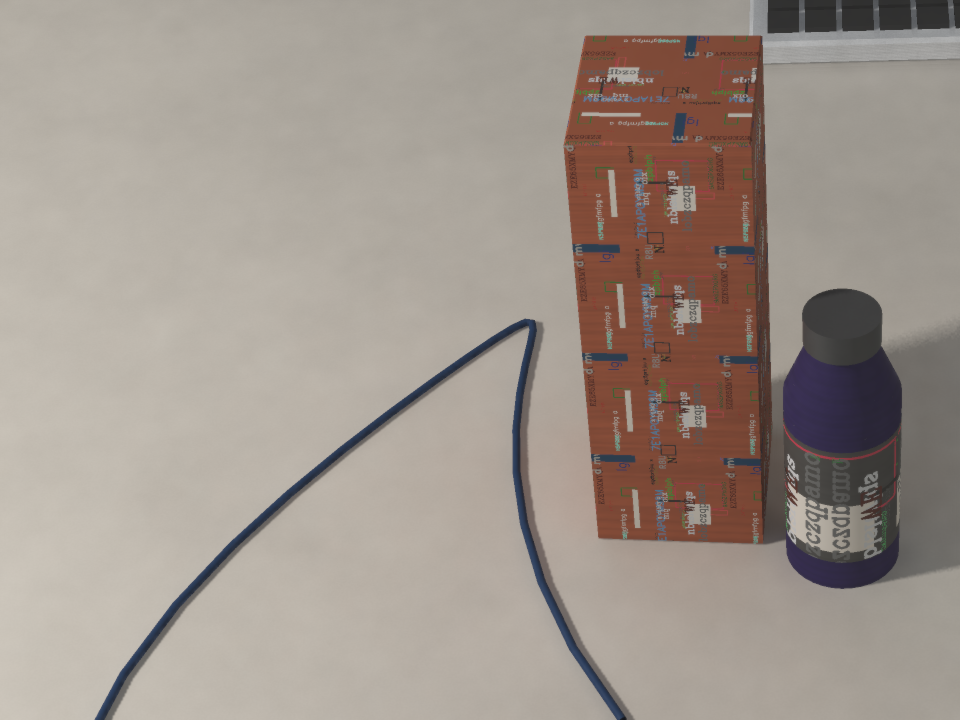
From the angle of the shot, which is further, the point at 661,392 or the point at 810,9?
the point at 810,9

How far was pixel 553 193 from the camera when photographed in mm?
1240

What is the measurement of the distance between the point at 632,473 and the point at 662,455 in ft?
0.054

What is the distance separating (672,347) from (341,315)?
0.809 feet

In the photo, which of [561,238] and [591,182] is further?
[561,238]

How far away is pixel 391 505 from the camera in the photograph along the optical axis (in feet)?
3.554

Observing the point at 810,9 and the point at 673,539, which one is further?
the point at 810,9

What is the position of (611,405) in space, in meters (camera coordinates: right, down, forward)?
(0.052, 0.018, 1.005)

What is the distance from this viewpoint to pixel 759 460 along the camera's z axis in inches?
39.91

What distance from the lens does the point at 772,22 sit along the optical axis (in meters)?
1.305

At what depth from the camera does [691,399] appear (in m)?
0.997

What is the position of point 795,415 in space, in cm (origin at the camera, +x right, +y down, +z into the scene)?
(12.1, 2.1, 97.5)

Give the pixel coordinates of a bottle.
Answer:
[842, 445]

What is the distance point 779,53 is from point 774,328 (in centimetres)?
20.9

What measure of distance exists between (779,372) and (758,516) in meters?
0.109

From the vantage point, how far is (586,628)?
101.8cm

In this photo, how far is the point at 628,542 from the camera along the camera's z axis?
105.3 cm

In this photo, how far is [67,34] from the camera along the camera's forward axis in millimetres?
1392
